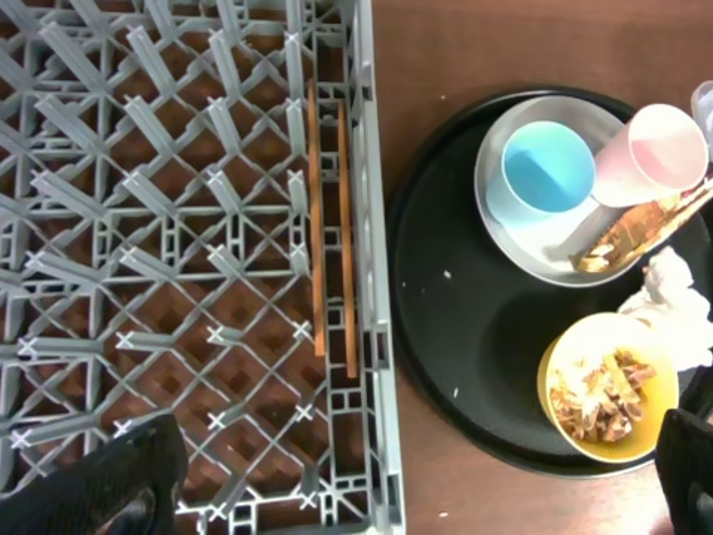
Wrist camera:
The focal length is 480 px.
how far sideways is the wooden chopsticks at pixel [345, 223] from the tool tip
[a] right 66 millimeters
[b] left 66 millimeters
b
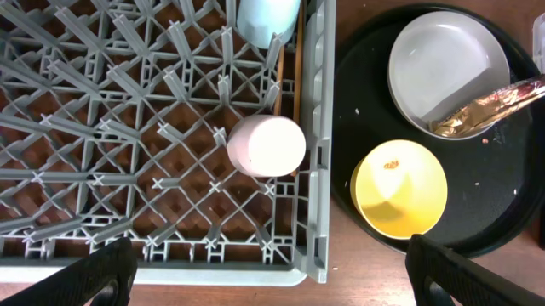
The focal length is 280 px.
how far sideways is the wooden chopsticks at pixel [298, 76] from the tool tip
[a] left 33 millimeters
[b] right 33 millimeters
b
